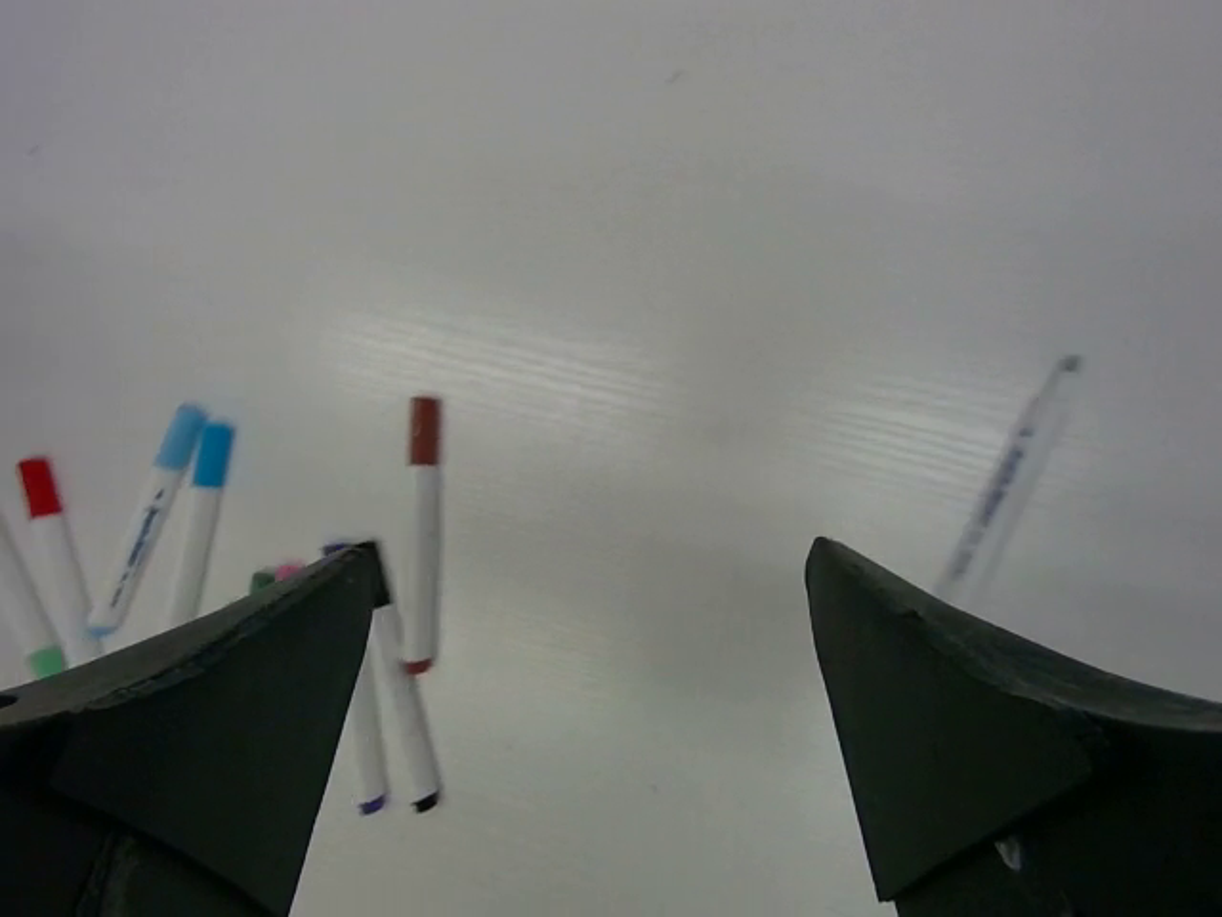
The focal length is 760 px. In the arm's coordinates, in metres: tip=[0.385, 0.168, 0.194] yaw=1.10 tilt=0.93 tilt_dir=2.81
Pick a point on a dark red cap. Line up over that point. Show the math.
Dark red cap: at (35, 476)
Going straight down, the gripper lands at: (678, 526)
Offset right in the image ≈ -0.315 m
Offset up in the image ≈ 0.025 m
Image right, in the arm's axes = (cos(yaw), sin(yaw)) = (cos(1.10), sin(1.10)) = (0.454, 0.891)
Image up, in the arm's axes = (-sin(yaw), cos(yaw)) = (-0.891, 0.454)
Move = offset right × image right + offset up × image up = -0.315 × (0.454, 0.891) + 0.025 × (-0.891, 0.454) = (-0.165, -0.269) m
Target = tip + move = (0.385, 0.168) + (-0.165, -0.269) = (0.220, -0.101) m
Length of the move = √((-0.165)² + (-0.269)²) = 0.316 m
Lined up to begin with (within 0.02 m)? 0.316 ≥ 0.02, so no
